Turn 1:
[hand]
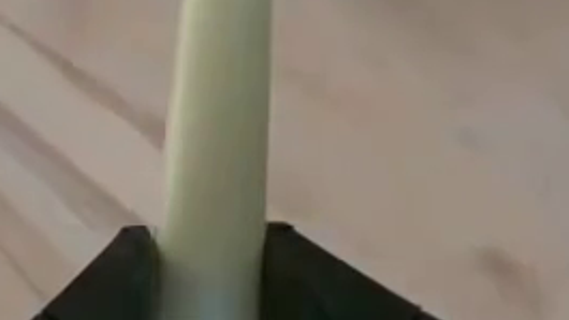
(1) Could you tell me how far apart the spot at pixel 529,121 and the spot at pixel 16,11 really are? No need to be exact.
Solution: About 315 millimeters apart.
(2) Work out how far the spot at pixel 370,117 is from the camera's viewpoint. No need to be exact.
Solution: The depth is 305 millimeters.
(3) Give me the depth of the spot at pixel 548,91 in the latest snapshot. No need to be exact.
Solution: Looks like 275 millimeters.
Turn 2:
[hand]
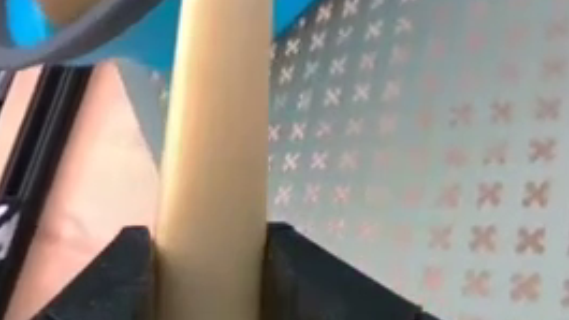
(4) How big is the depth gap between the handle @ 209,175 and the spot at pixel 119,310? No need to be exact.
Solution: Estimated 25 millimeters.
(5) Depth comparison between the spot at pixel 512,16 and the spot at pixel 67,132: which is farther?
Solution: The spot at pixel 67,132 is deeper.
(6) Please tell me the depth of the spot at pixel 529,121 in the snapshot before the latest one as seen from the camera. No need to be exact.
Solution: Its depth is about 277 millimeters.
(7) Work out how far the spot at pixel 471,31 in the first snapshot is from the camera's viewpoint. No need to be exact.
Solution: About 291 millimeters from the camera.
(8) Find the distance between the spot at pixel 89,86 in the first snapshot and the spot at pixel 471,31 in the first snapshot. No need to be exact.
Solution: 207 millimeters or so.
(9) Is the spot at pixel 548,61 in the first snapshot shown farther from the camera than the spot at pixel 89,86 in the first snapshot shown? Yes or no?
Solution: no
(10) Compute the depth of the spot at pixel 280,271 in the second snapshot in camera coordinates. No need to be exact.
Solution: About 92 millimeters from the camera.
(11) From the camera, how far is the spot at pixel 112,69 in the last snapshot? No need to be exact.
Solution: Estimated at 649 millimeters.
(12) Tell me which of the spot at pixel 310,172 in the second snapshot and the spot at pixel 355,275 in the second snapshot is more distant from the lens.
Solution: Looks like the spot at pixel 310,172 in the second snapshot.
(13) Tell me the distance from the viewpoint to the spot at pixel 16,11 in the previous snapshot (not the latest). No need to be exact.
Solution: Roughly 430 millimeters.
